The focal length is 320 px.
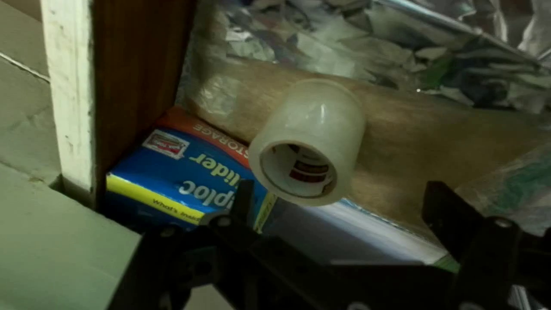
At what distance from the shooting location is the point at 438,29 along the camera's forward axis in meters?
0.117

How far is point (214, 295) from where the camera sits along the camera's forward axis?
16.3 centimetres

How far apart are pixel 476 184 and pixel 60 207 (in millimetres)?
239

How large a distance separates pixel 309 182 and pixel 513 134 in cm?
11.3

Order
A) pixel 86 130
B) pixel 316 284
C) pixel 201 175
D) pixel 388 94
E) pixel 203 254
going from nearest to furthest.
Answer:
1. pixel 316 284
2. pixel 203 254
3. pixel 86 130
4. pixel 388 94
5. pixel 201 175

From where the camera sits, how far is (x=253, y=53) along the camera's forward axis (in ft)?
0.529

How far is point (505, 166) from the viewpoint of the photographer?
184 millimetres

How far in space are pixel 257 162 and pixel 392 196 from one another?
106 mm

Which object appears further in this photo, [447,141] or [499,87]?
[447,141]

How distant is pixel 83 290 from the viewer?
138 mm

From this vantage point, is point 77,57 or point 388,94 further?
point 388,94

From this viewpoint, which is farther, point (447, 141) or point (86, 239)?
point (447, 141)

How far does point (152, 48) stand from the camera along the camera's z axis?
6.34 inches

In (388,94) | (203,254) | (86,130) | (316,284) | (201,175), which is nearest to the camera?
(316,284)

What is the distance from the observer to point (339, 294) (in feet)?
0.239

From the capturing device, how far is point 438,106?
6.75 inches

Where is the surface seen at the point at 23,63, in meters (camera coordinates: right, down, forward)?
(-0.173, -0.063, 0.216)

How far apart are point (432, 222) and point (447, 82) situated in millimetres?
65

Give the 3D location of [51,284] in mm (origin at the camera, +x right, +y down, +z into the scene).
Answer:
(-96, 55, 134)

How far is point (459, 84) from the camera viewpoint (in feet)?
0.444

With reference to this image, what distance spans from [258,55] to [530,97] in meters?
0.120

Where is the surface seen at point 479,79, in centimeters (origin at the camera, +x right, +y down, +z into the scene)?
(8.2, -3.1, 12.9)

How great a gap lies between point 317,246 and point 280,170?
0.119 metres
